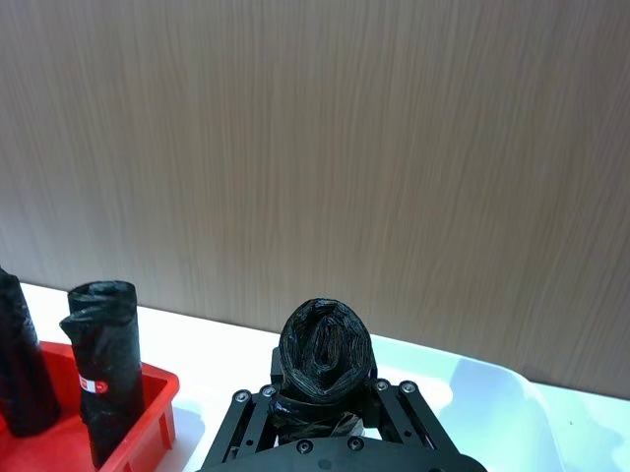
Prompt: The spot at (x=338, y=291) and the spot at (x=438, y=156): which of them is farther from the lens?
Response: The spot at (x=338, y=291) is the farther one.

Prompt: The spot at (x=168, y=187) and the spot at (x=409, y=72): which of them is farther from the lens?
Response: The spot at (x=168, y=187) is the farther one.

Prompt: Distance of the spot at (x=66, y=384) from the lens? Measure in millimeters.
Response: 372 mm from the camera.

